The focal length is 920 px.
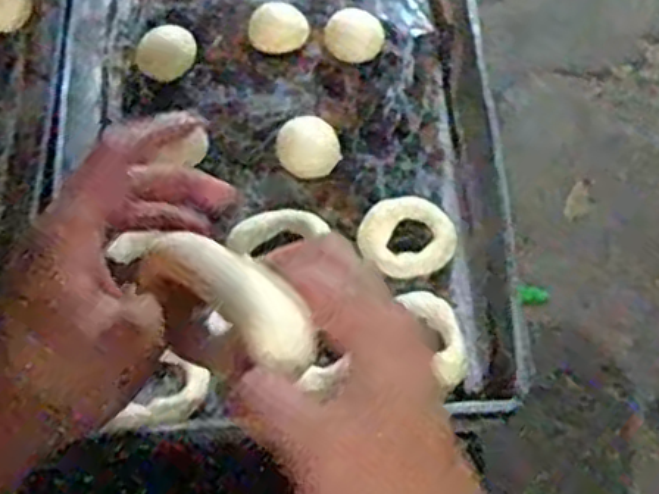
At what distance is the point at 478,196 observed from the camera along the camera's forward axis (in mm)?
850

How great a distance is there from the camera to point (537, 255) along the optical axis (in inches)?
39.48

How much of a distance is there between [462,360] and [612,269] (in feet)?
0.987

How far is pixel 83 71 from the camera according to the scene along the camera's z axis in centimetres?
92.1

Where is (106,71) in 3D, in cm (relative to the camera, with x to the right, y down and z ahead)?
(-22.1, -17.7, 92.5)

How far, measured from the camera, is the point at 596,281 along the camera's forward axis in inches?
38.87

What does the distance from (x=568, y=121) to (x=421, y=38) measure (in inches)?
9.67

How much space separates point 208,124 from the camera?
894 mm

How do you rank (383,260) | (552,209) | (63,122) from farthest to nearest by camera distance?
(552,209)
(63,122)
(383,260)

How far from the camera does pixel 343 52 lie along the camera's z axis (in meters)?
0.925

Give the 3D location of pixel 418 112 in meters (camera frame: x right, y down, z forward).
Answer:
(0.088, -0.133, 0.898)

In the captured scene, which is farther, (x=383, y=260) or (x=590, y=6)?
(x=590, y=6)

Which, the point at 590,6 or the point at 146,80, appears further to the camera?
the point at 590,6

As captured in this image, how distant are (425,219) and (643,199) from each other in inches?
12.69

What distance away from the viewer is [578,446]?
90.3 cm

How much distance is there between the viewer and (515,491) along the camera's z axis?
88.8cm

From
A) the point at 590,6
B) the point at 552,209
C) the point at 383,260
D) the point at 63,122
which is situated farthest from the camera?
the point at 590,6

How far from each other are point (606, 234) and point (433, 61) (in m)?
0.278

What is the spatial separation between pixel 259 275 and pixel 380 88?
1.911 ft

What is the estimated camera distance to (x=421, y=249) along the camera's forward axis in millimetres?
829

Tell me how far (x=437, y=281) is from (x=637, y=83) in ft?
1.542

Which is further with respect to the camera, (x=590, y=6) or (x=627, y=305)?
(x=590, y=6)

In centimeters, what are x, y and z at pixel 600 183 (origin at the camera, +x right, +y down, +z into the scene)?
(31.2, -7.3, 103.9)
